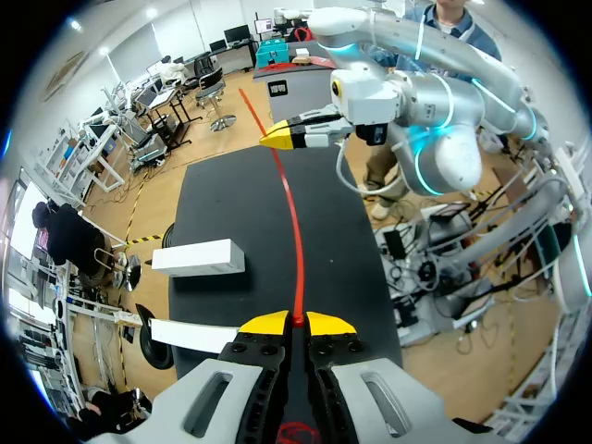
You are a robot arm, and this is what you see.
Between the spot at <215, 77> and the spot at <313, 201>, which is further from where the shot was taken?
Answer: the spot at <215, 77>
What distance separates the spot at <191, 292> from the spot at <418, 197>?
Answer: 171.7 centimetres
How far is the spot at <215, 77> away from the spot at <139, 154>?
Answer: 145.2 centimetres
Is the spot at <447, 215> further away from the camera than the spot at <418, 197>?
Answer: no
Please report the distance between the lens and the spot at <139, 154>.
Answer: 183.0 centimetres
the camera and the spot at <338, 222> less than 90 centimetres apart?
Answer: yes
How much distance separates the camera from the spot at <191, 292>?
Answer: 52.8 centimetres
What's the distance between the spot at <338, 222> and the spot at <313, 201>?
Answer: 11.0 centimetres
